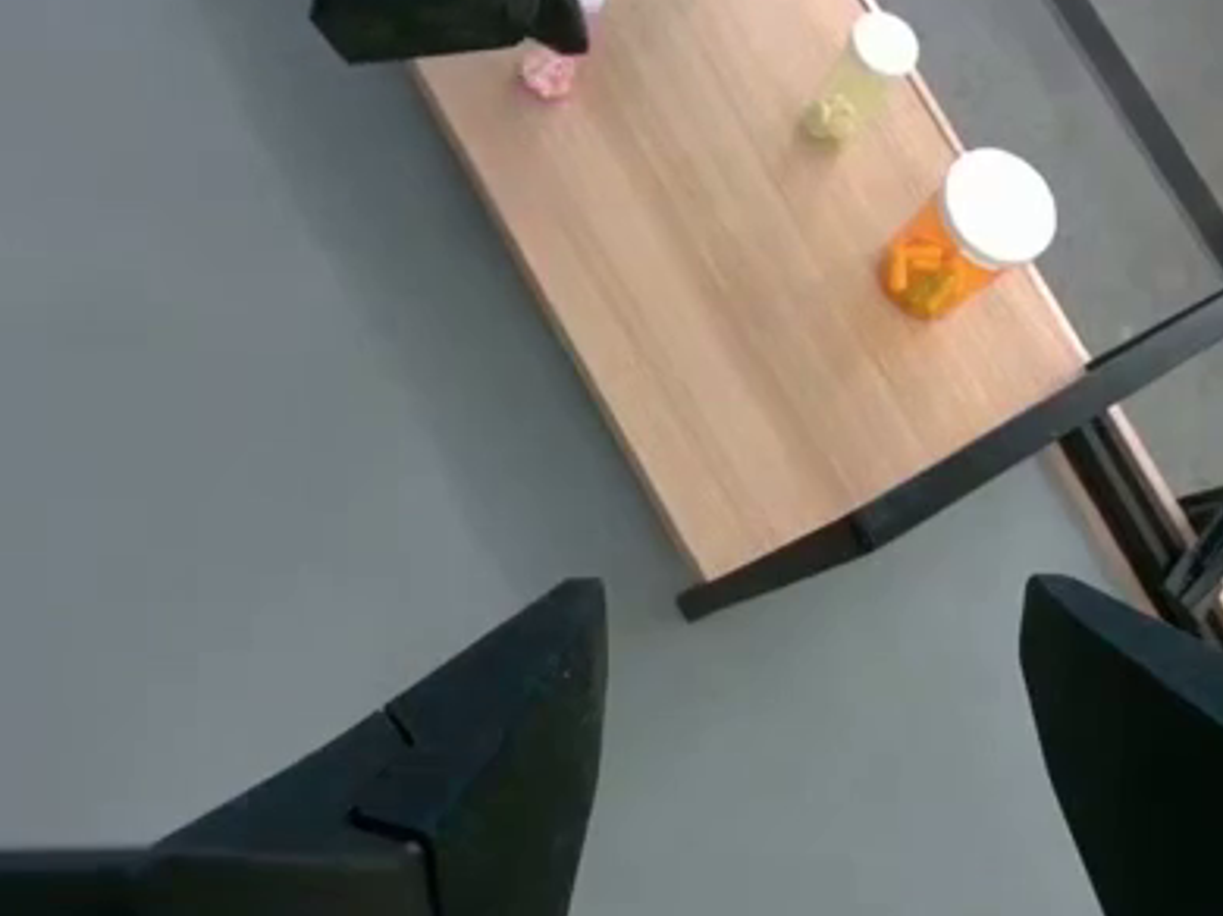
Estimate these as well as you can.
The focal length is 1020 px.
For the pale yellow bottle at (879,58) versus the orange bottle at (976,233) in the camera frame, the vertical direction is up.
the way the pale yellow bottle at (879,58) has to move sideways to be horizontally centred in the shot: left.
